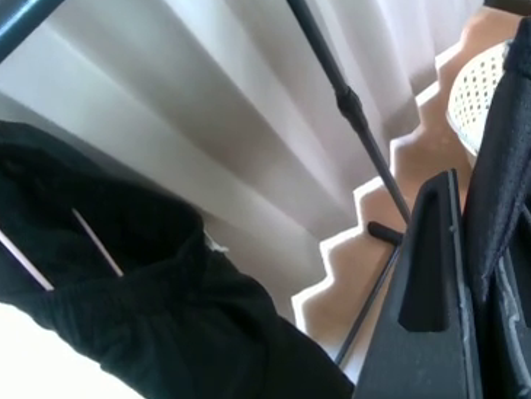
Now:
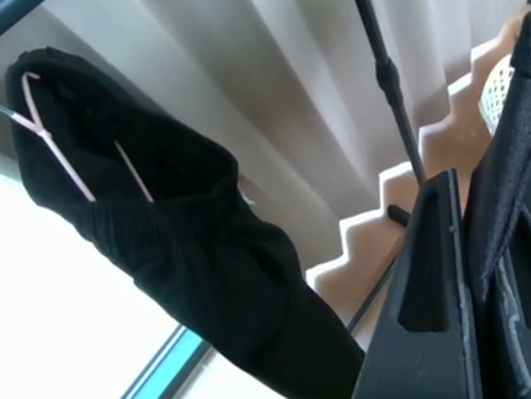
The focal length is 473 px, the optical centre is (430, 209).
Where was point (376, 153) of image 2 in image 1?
[348, 171]
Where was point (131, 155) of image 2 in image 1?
[90, 221]
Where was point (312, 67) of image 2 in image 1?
[272, 99]
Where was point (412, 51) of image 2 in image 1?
[373, 69]
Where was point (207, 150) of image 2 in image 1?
[169, 208]
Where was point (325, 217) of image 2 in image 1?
[304, 242]
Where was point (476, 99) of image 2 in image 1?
[444, 108]
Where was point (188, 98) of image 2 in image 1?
[147, 147]
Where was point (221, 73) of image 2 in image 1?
[179, 118]
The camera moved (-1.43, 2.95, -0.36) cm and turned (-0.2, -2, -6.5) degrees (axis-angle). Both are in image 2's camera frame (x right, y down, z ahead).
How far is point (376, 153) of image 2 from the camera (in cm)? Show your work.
In image 1: (348, 171)
Lens distortion: small
Without the rotation = (348, 171) rotated by (0.2, 2, 6.5) degrees = (370, 161)
Parallax in y = 161 − 153 = 8 px, too small to triangulate
Depth by eye ≈ 130.9 cm
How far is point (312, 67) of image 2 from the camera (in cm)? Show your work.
In image 1: (272, 99)
Lens distortion: small
Without the rotation = (272, 99) rotated by (0.2, 2, 6.5) degrees = (303, 82)
Parallax in y = 82 − 67 = 15 px
Pixels from centre = 82 − 209 = -127 px
Depth = (focal length × move down − pixels from centre × move ahead) / parallax = (473 × 2.95 − (-127) × (-0.36)) / 15 = (1395.35 − 45.72) / 15 = 1349.63 / 15 = 90.0 cm
